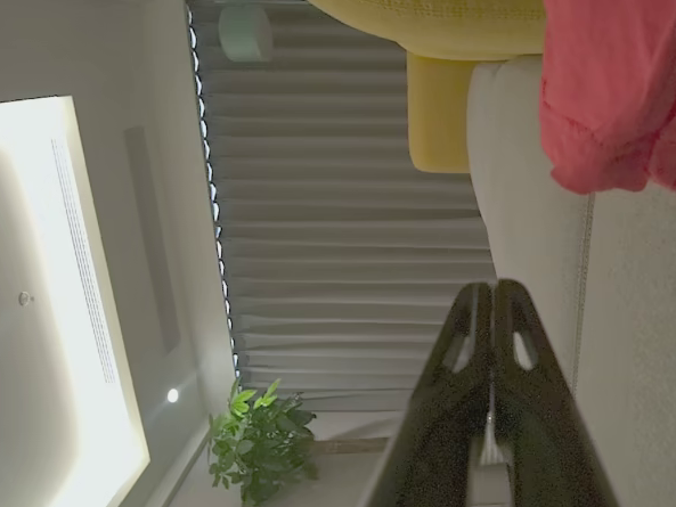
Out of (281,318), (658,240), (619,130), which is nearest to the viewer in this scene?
(619,130)

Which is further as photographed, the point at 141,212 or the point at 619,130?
the point at 141,212

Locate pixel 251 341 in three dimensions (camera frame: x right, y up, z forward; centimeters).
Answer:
(-62.7, -66.6, 456.7)

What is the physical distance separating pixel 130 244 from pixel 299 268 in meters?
1.066

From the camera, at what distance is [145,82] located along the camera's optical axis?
4.024m

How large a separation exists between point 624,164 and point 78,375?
140.42 inches

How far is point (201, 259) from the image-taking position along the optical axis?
4396mm

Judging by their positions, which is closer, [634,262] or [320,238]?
[634,262]

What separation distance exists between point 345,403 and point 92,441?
1801 mm

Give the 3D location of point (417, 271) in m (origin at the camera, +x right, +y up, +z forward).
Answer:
(0.578, -0.134, 4.136)

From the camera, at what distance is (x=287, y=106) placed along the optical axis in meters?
3.927

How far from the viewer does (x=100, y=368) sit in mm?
3532

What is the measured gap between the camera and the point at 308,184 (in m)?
4.072

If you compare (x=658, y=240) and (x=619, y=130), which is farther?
(x=658, y=240)

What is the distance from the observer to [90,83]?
347.8 cm

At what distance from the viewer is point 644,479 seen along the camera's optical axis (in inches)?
10.50

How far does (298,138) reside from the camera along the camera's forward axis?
3.979 meters

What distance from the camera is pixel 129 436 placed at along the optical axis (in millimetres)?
3776

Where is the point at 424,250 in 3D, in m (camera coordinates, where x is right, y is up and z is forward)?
(0.619, 0.025, 4.071)

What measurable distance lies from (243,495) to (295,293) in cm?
139.1

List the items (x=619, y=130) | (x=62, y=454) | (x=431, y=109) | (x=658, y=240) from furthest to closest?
(x=62, y=454)
(x=431, y=109)
(x=658, y=240)
(x=619, y=130)

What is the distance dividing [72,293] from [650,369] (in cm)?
339.9

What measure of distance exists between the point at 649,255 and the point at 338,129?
374.4cm
